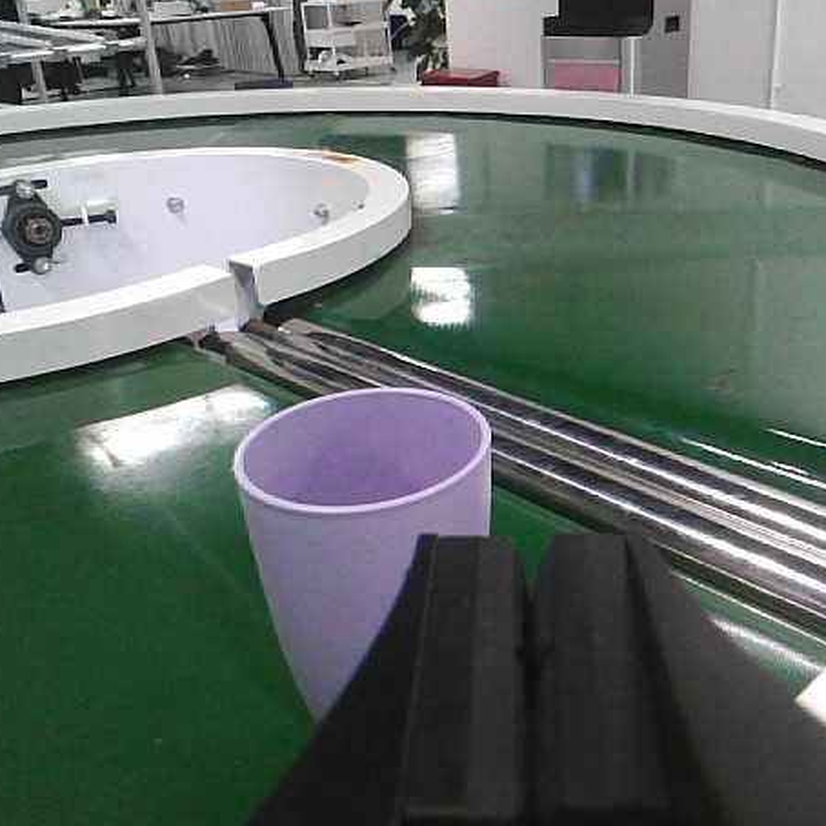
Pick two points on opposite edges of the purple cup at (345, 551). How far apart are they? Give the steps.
True size ≈ 6.9 cm
Opposite edges: (261, 575), (490, 510)
Size in pixels = √((490 − 261)² + (575 − 510)²) = 238 px
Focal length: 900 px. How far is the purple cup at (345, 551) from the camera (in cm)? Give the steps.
Depth = focal length × true size ÷ size in pixels = 900 × 6.9 ÷ 238 = 26.1 cm
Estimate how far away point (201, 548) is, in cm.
39.7
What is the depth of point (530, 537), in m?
0.400
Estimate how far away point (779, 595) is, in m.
0.365
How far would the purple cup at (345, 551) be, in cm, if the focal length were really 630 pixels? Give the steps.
Depth = focal length × true size ÷ size in pixels = 630 × 6.9 ÷ 238 = 18.3 cm
